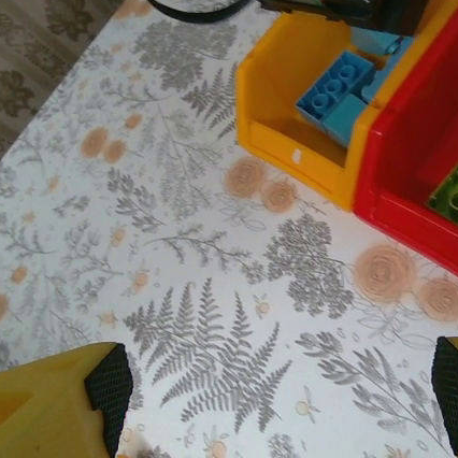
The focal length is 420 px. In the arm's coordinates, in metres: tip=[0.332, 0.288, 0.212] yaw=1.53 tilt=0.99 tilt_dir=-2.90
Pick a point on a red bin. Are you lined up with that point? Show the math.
Red bin: pixel (413, 125)
Where the gripper would land if lowered vertically: (408, 396)
Offset right in the image ~ 0.035 m
Offset up in the image ~ 0.149 m
Image right, in the arm's axes = (cos(yaw), sin(yaw)) = (cos(1.53), sin(1.53)) = (0.041, 0.999)
Image up, in the arm's axes = (-sin(yaw), cos(yaw)) = (-0.999, 0.041)
Move = offset right * image right + offset up * image up = 0.035 * (0.041, 0.999) + 0.149 * (-0.999, 0.041) = (-0.147, 0.041) m
New position = tip + move = (0.332, 0.288) + (-0.147, 0.041) = (0.185, 0.329) m
Length of the move = sqrt((-0.147)**2 + 0.041**2) = 0.153 m
Lined up (within 0.02 m)? 0.153 >= 0.02, so no
